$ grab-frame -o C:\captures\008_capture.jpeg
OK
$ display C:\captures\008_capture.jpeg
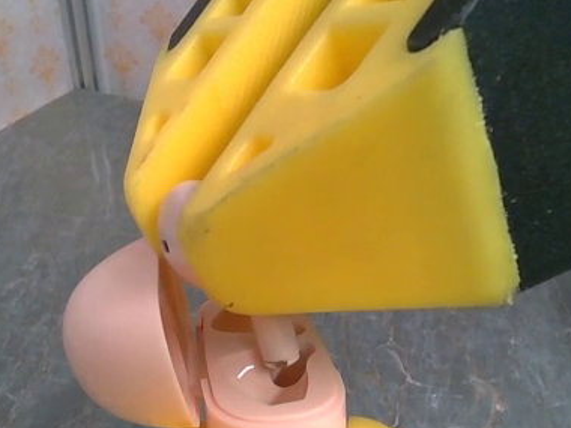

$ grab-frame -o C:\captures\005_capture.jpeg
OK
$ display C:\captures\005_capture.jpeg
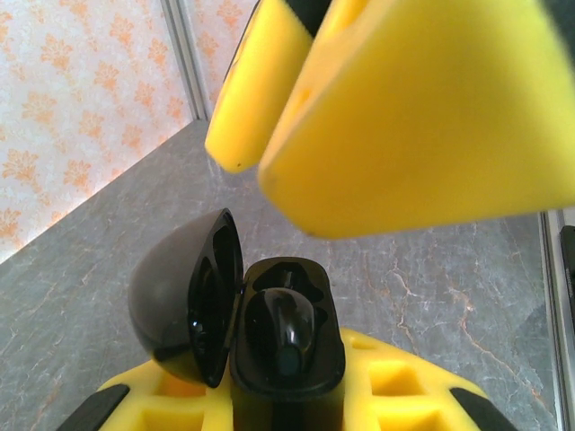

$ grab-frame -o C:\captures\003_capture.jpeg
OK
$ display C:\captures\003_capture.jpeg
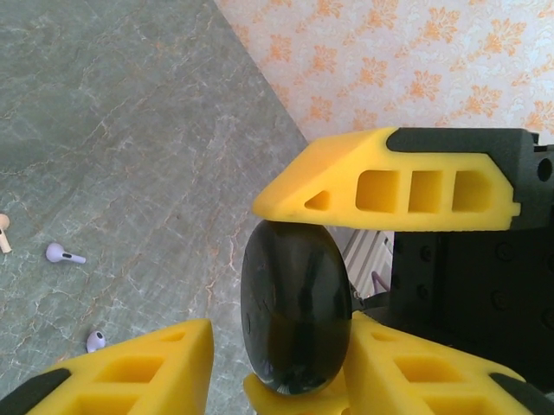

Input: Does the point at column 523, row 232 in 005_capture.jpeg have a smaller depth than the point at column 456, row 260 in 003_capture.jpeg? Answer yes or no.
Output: No
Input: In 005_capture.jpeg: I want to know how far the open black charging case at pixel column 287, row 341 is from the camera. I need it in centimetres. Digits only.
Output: 5.8
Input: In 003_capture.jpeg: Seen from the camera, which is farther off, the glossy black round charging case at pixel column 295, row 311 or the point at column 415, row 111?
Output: point at column 415, row 111
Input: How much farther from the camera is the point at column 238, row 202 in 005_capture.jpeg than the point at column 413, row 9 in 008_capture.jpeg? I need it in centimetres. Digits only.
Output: 51.8
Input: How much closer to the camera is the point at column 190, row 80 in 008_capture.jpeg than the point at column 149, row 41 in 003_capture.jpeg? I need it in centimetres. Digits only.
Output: 38.1
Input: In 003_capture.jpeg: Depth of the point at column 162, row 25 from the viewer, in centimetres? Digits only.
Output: 50.4
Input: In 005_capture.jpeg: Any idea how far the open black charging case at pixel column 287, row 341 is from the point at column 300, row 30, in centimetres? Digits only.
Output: 10.4
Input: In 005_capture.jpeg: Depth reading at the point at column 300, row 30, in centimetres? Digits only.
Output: 12.0
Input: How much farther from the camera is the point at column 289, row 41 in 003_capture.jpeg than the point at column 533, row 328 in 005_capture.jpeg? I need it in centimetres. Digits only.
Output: 28.2
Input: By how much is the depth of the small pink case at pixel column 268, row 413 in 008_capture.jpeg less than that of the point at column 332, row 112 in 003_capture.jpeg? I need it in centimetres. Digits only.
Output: 60.3
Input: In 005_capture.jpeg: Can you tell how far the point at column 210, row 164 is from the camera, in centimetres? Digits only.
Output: 68.4
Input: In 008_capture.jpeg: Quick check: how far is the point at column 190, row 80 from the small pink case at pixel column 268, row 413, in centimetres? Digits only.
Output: 5.1
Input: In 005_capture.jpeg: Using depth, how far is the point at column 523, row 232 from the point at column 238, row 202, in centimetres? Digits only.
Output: 41.5
